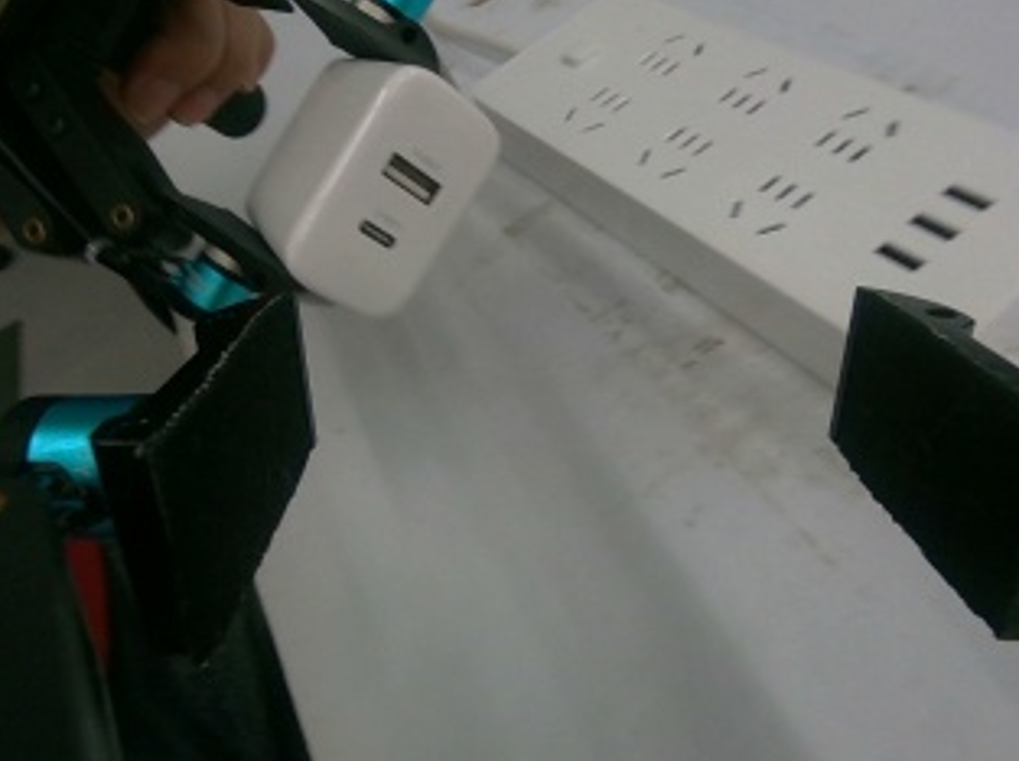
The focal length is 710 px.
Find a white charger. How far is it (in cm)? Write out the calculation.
Position in the image: (385, 151)
Opposite edges: (305, 283), (433, 76)
Span in pixels = √((433 − 305)² + (283 − 76)²) = 243 px
Physical span ≈ 5.0 cm
Distance from the camera = focal length × physical span ÷ span in pixels = 710 × 5.0 ÷ 243 = 14.6 cm
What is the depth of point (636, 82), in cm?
26.8
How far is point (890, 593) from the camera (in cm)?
17.3
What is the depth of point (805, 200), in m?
0.21
